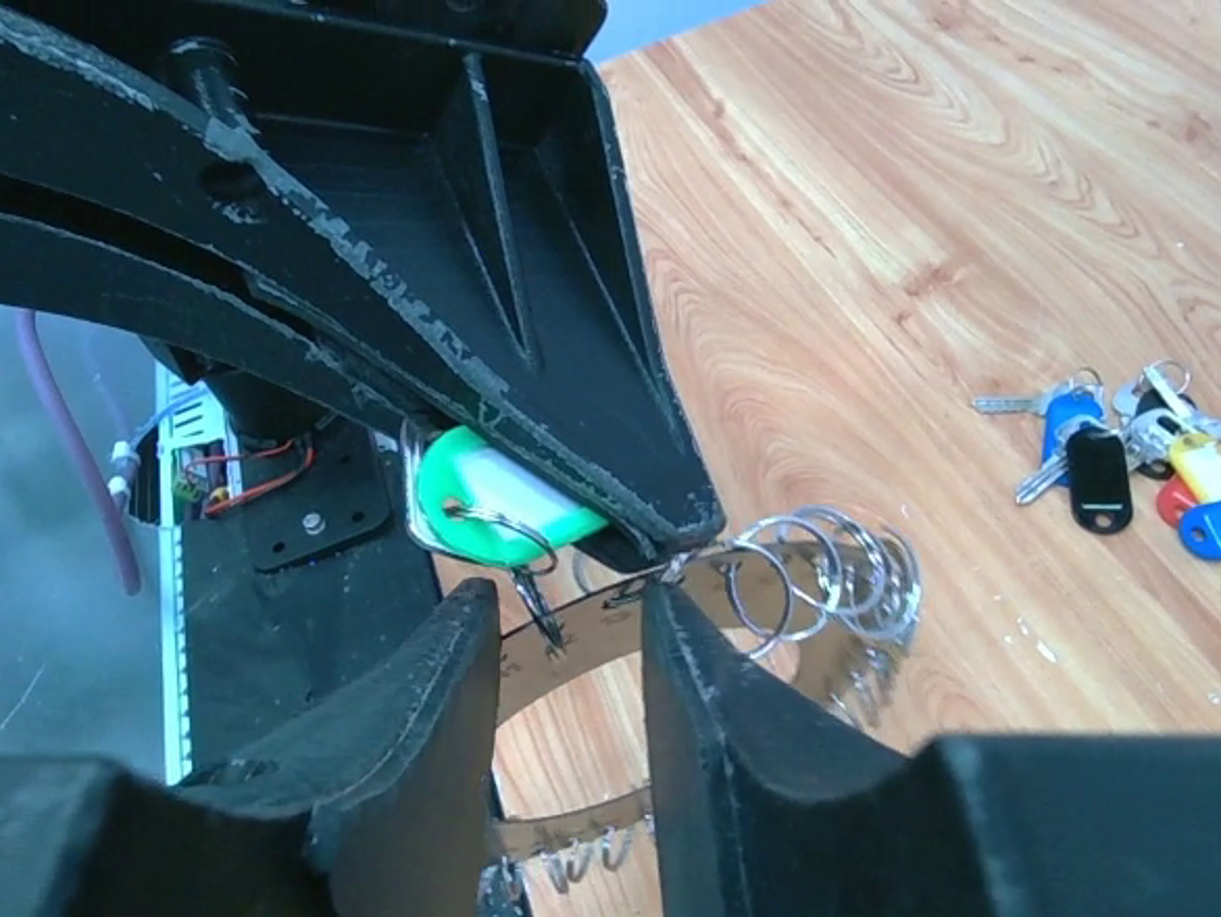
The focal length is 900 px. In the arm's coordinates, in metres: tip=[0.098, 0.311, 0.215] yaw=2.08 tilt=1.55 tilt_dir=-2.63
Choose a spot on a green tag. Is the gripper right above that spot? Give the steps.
Green tag: at (469, 478)
Spot straight below the gripper: (538, 603)
Offset right in the picture ≈ -0.002 m
Offset up in the picture ≈ 0.001 m
Picture right, in the arm's axes = (cos(yaw), sin(yaw)) = (cos(2.08), sin(2.08)) = (-0.487, 0.873)
Picture up, in the arm's axes = (-sin(yaw), cos(yaw)) = (-0.873, -0.487)
Move = offset right × picture right + offset up × picture up = -0.002 × (-0.487, 0.873) + 0.001 × (-0.873, -0.487) = (0.000, -0.002) m
Target = tip + move = (0.098, 0.311) + (0.000, -0.002) = (0.098, 0.309) m
Distance to move = √(0.000² + (-0.002)²) = 0.002 m
Lined up (within 0.02 m)? 0.002 < 0.02, so yes
